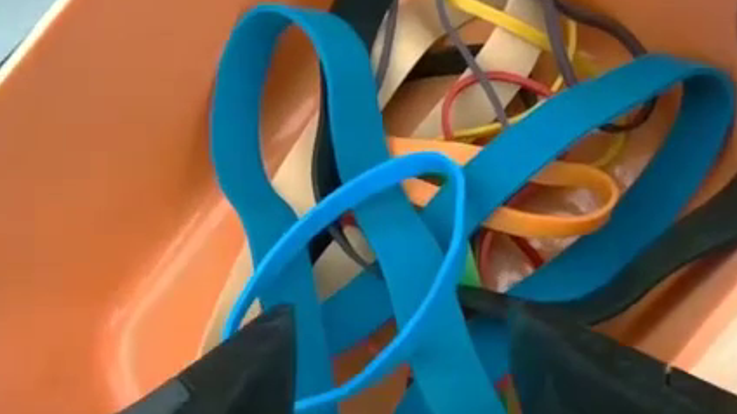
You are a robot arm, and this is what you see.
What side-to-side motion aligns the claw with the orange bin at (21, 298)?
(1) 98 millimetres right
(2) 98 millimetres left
2

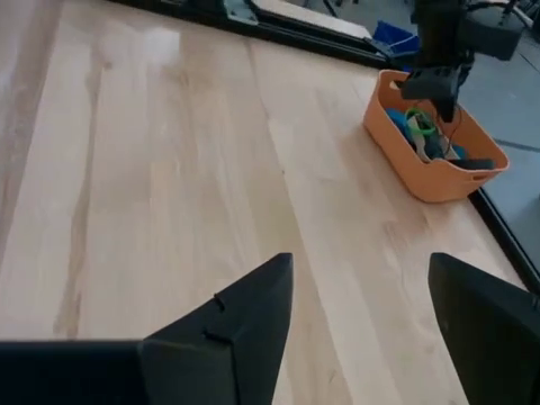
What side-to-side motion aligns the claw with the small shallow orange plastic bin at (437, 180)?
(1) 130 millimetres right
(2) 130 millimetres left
1

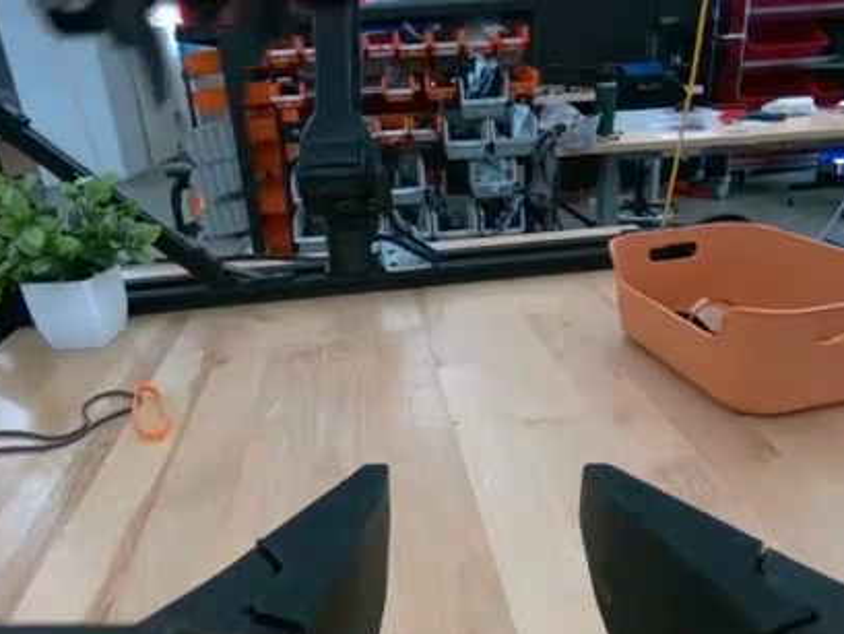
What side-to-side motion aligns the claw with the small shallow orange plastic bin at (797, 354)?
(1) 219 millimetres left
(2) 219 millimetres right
2

